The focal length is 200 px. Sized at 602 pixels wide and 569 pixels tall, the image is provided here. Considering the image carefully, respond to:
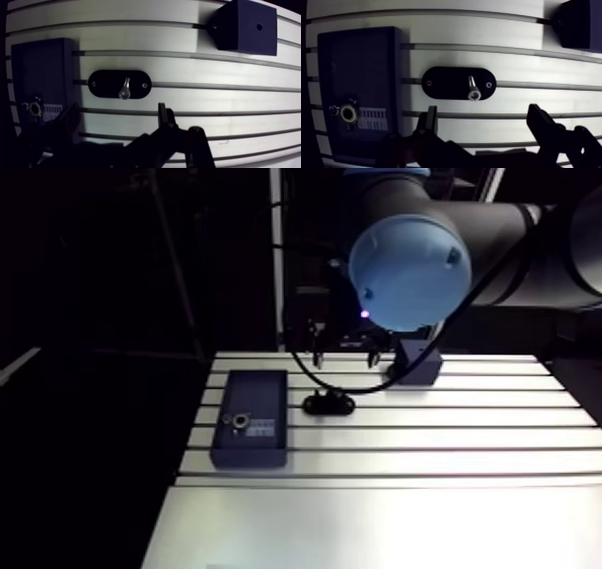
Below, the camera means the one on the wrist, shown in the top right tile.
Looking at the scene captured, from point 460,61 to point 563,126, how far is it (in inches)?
7.06

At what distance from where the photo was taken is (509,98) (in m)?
0.288

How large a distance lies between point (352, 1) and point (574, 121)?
42.1cm

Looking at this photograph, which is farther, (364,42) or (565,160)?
(565,160)

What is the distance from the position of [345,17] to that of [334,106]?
143mm

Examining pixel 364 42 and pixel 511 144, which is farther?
pixel 511 144

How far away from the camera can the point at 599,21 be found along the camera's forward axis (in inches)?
7.78

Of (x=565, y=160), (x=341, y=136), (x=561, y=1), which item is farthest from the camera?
(x=565, y=160)

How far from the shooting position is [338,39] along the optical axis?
261 millimetres

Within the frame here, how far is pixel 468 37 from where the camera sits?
0.890 feet

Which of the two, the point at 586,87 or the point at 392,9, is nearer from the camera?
the point at 392,9

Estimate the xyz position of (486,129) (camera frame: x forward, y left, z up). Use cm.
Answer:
(29.6, -5.4, -7.0)

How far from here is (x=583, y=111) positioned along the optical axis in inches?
11.59

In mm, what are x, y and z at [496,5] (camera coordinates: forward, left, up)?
(263, -65, 114)

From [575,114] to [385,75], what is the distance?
32.6 cm

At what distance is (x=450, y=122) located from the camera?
293mm

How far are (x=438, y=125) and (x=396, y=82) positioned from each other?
0.092 metres

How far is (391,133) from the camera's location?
288mm

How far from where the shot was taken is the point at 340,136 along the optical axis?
283 mm

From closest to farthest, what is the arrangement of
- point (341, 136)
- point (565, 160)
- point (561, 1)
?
point (561, 1) → point (341, 136) → point (565, 160)

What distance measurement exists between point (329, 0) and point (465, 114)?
0.944 ft

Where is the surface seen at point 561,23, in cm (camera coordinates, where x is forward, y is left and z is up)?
(25.7, -16.7, 9.4)

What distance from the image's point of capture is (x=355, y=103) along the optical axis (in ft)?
0.895
